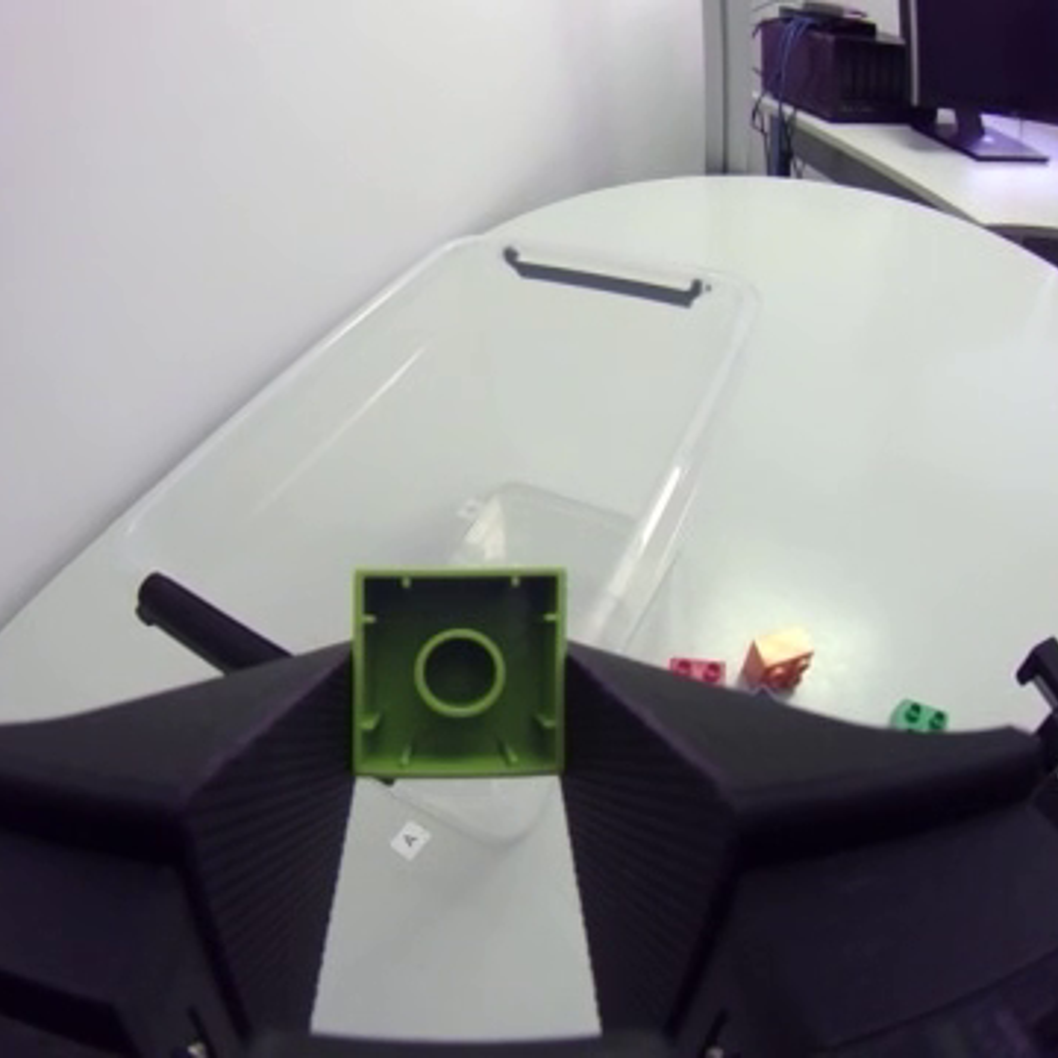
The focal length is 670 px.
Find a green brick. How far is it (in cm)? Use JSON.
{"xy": [462, 674], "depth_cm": 10.0}
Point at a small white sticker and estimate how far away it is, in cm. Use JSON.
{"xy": [412, 841], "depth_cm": 30.5}
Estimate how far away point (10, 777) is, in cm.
3.6
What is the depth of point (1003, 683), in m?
0.291
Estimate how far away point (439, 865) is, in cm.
29.5
